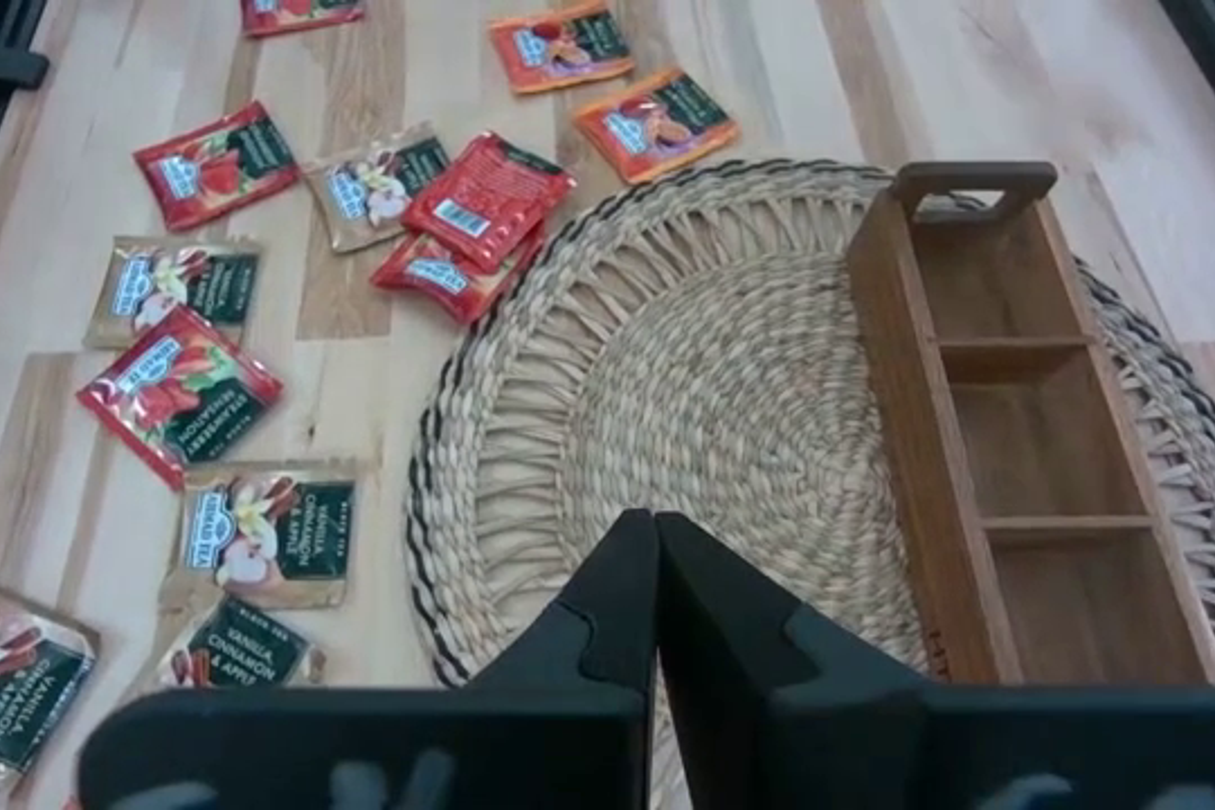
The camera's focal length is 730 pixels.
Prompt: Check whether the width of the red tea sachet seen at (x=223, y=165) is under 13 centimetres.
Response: Yes

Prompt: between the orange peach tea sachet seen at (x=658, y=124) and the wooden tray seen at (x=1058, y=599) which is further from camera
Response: The orange peach tea sachet

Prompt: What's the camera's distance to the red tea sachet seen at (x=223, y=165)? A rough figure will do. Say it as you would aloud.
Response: Forty centimetres

